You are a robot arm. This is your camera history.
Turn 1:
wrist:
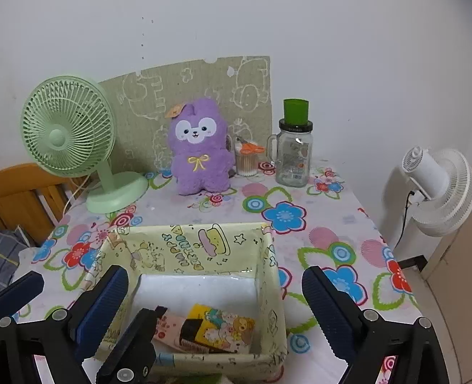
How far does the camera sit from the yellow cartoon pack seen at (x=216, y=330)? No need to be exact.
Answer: roughly 19 cm
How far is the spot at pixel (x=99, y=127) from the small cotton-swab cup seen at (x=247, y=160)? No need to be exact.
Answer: roughly 33 cm
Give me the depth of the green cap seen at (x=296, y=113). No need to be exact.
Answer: roughly 40 cm
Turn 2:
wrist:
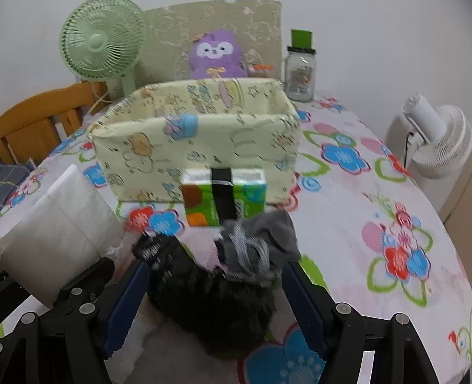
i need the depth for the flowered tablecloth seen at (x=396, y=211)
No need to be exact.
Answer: roughly 22 cm
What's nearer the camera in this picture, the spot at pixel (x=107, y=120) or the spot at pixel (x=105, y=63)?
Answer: the spot at pixel (x=107, y=120)
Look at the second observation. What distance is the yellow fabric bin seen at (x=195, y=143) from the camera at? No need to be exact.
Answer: roughly 18 cm
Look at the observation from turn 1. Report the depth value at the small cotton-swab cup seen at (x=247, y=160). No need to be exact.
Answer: roughly 51 cm
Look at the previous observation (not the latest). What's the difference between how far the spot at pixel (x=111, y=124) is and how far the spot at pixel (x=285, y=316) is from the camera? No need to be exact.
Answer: roughly 10 cm
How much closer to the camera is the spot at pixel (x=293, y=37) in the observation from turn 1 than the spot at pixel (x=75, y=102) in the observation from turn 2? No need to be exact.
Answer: 14 cm
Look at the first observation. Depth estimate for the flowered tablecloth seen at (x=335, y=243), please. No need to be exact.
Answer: roughly 34 cm
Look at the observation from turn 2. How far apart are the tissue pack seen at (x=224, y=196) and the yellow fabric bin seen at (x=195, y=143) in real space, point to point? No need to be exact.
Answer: roughly 5 cm
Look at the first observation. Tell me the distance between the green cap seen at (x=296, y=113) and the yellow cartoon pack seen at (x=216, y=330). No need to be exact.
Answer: roughly 39 cm
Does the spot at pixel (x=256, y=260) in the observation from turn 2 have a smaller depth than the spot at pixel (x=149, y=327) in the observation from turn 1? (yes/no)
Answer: no
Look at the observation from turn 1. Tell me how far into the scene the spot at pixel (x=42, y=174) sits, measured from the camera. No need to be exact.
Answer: roughly 53 cm
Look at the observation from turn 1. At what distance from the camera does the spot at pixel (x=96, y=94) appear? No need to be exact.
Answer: roughly 30 cm
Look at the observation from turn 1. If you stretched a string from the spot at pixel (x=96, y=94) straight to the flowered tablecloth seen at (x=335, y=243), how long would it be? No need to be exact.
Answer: roughly 48 cm
